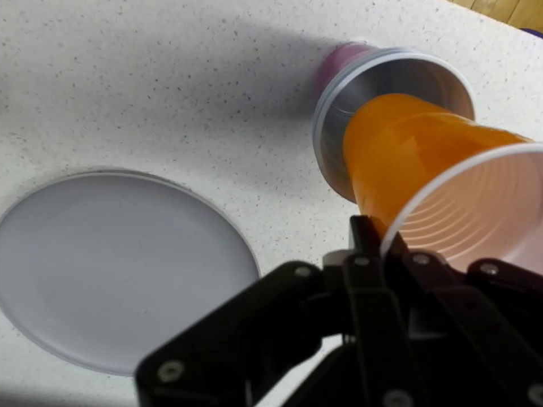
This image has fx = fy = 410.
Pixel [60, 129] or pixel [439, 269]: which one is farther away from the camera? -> pixel [60, 129]
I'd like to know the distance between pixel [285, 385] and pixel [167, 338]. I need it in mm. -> 399 mm
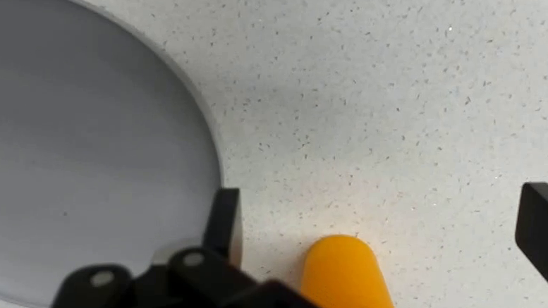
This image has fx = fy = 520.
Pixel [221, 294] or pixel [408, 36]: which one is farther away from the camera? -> pixel [408, 36]
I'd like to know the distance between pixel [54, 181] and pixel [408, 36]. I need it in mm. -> 271 mm
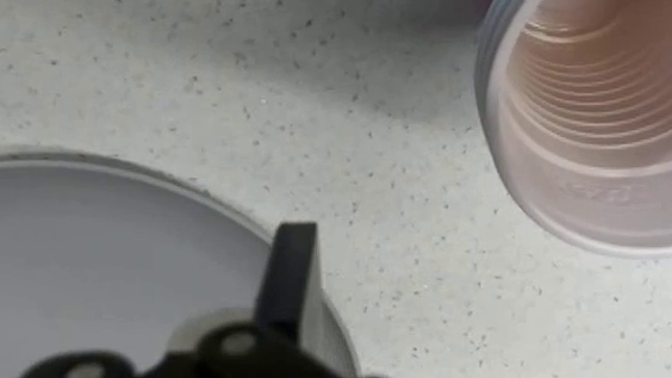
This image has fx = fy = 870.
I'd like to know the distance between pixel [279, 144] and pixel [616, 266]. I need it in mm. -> 164 mm
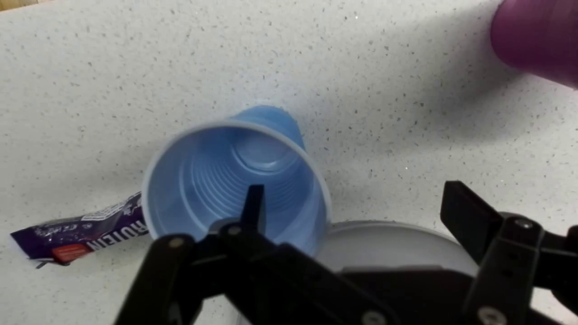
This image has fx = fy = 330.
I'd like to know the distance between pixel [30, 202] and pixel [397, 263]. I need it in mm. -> 336 mm
